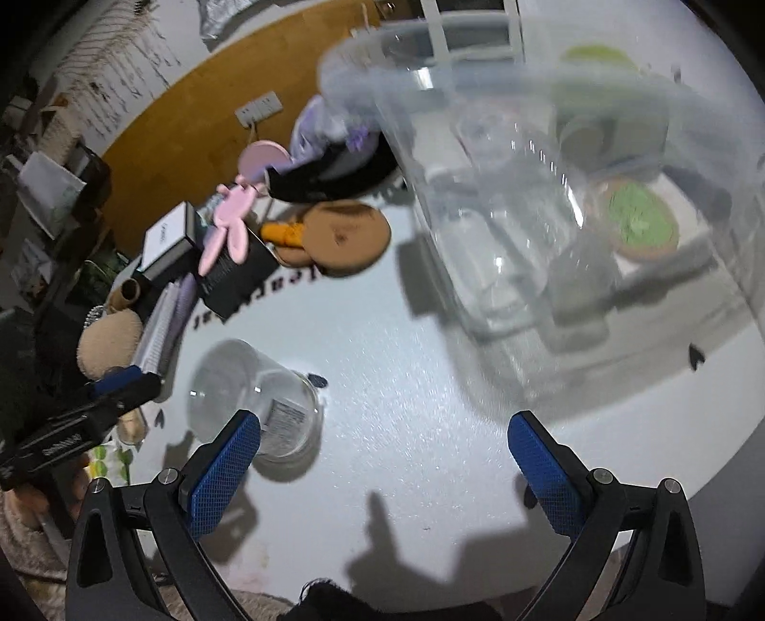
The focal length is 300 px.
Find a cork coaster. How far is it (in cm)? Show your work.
Location: (346, 236)
Edges: (302, 236), (390, 236)
Size in pixels = 390 - 302 = 88 px
Physical size ≈ 9.5 cm
Distance = focal length × physical size / size in pixels = 300 × 9.5 / 88 = 32.4 cm
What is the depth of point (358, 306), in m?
0.283
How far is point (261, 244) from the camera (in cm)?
31.1
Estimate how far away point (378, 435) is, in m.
0.222
